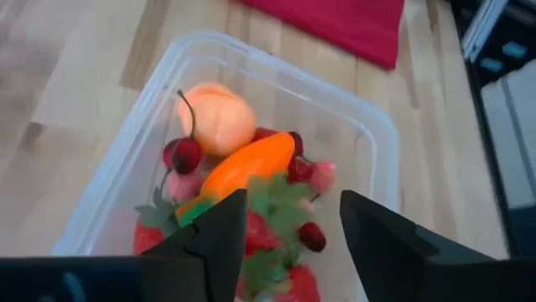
Q: Measure how far the round orange-pink fruit seen at <219, 117> is from the gripper's fingertips.
A: 108 mm
